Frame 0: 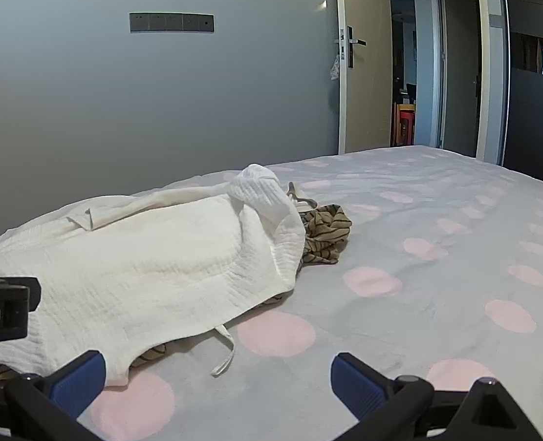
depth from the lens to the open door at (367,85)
The depth is 216.2 centimetres.
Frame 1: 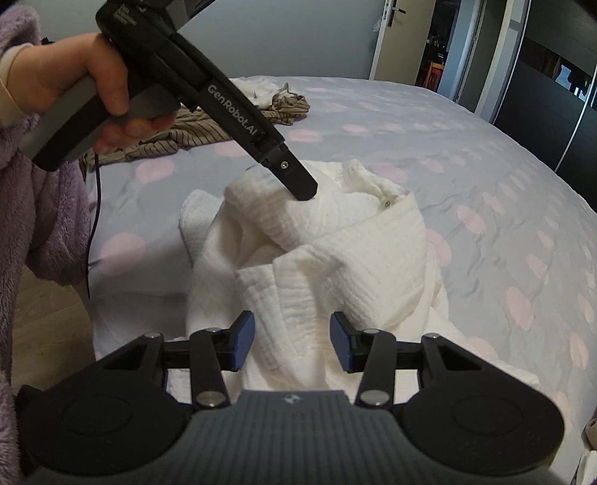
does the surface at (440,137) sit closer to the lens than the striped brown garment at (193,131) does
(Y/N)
N.
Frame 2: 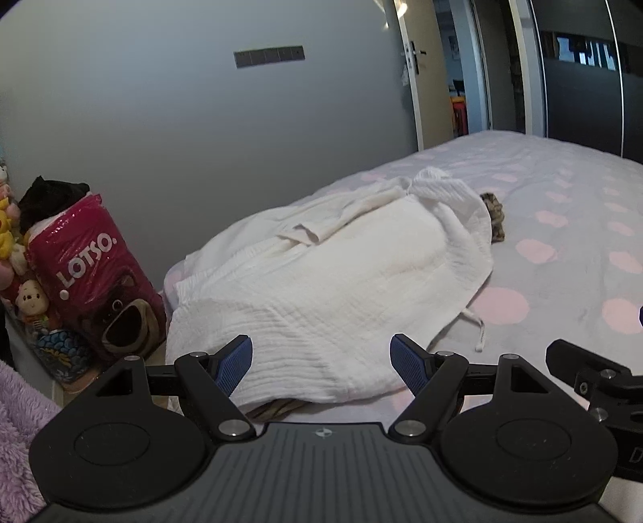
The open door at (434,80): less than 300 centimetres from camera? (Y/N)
Y.
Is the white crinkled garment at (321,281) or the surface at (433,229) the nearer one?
That's the white crinkled garment at (321,281).
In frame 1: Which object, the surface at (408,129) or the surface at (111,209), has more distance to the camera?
I think the surface at (408,129).
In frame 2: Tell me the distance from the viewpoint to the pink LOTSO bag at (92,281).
I'd say 80.3 centimetres.
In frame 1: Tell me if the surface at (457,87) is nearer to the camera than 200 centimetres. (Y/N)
N.
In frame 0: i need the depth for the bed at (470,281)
About 40.3 centimetres.
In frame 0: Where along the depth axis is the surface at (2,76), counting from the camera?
Depth: 105.0 centimetres.
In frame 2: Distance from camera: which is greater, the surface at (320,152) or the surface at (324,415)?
The surface at (320,152), it's more distant.
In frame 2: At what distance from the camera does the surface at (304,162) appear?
161.4 centimetres or so.
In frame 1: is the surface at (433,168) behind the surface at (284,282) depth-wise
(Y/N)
Y.
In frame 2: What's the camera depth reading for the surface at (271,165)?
Depth: 151.0 centimetres.
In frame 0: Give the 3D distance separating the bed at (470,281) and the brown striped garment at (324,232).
They're about 19.8 centimetres apart.
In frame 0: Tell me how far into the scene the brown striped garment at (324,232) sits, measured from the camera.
44.4 centimetres or so.
